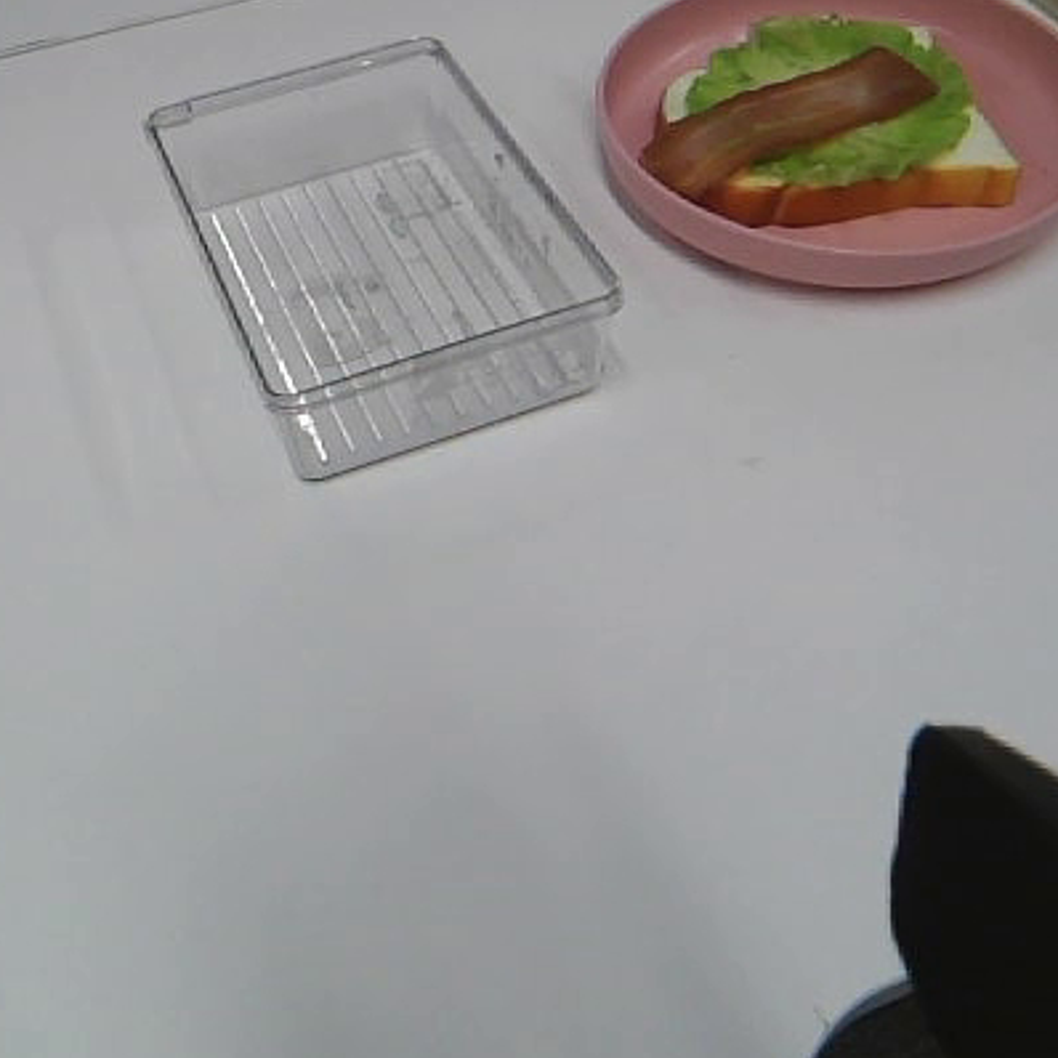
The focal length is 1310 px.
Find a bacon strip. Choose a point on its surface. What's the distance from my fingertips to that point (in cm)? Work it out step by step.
Where the fingertips would meet: at (424, 829), depth ≈ 12.1 cm
Bacon strip: at (875, 83), depth ≈ 55.8 cm
Forward = object depth - fingertip depth = 55.8 - 12.1 = 43.7 cm
Right of the fingertips ≈ 19.0 cm
Down from the fingertips ≈ -20.1 cm
Straight-line distance = √(forward² + right² + down²) = √(43.7² + 19.0² + (-20.1)²) = 51.7 cm
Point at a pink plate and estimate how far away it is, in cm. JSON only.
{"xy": [1043, 97], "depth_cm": 57.5}
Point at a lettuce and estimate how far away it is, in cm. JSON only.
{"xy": [782, 49], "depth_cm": 58.8}
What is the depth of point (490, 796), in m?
0.392
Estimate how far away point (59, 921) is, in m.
0.375
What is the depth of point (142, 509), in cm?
47.4
